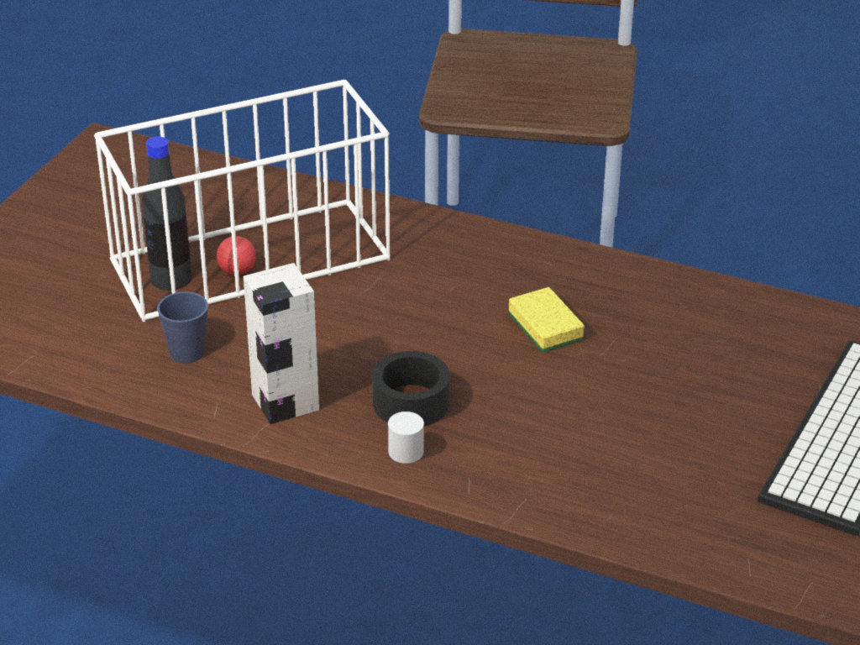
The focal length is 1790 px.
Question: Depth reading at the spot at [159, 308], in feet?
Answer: 7.9 feet

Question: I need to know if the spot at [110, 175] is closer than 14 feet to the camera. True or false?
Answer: True

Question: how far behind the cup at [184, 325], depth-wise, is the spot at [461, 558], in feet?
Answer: 3.1 feet

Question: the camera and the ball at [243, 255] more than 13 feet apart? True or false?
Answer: False

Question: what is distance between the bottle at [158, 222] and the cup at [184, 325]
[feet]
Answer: 0.6 feet

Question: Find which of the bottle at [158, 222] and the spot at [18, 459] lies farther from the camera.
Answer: The spot at [18, 459]

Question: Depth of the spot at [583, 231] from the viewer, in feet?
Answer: 13.8 feet

